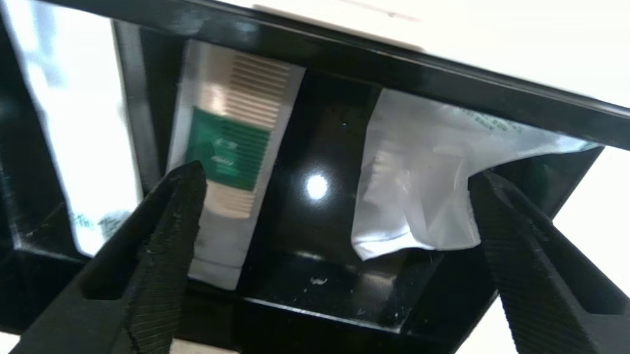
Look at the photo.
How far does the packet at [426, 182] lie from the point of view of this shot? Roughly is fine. 14 cm
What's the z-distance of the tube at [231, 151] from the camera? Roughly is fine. 16 cm
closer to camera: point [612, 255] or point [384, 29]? point [384, 29]
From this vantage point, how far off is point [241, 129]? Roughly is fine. 15 cm
